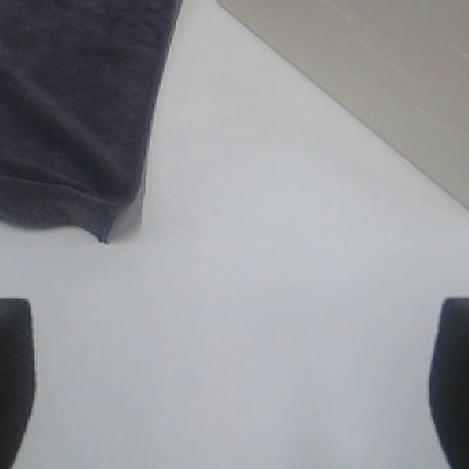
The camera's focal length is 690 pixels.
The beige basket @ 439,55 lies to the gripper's right.
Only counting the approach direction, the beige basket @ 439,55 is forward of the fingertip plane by 26.1 cm.
